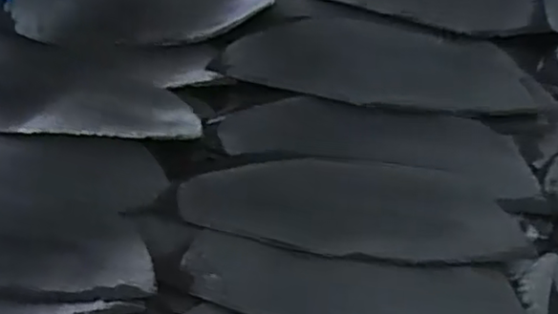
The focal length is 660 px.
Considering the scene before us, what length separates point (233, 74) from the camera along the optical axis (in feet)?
1.022

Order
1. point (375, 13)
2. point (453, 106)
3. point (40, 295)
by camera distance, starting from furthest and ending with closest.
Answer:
point (375, 13)
point (453, 106)
point (40, 295)

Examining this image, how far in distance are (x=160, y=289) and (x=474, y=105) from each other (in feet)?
0.516

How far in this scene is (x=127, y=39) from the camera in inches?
12.85

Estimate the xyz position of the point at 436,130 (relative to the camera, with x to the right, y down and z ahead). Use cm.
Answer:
(6.7, -1.1, 29.1)

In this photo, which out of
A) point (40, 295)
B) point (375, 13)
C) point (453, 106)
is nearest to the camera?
point (40, 295)

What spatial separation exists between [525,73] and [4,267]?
0.786 feet

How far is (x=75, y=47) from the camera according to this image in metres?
0.324

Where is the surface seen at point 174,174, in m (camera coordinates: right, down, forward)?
(-0.044, 0.007, 0.277)

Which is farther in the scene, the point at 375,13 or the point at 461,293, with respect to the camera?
the point at 375,13

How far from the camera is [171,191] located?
27.2 centimetres

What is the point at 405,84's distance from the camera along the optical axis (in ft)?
1.005

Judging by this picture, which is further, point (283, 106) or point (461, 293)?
point (283, 106)

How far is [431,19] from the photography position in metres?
0.329

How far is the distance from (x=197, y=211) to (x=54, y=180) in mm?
64

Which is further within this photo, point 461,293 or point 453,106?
point 453,106

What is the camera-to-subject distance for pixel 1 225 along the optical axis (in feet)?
0.861

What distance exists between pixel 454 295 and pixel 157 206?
0.120 meters

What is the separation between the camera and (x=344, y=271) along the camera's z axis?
0.839 feet

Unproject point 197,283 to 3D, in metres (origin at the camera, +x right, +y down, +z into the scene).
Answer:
(-0.031, 0.048, 0.250)

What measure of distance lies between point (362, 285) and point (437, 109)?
0.091 meters

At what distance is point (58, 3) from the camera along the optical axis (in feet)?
1.113

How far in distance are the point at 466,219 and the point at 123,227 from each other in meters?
0.136
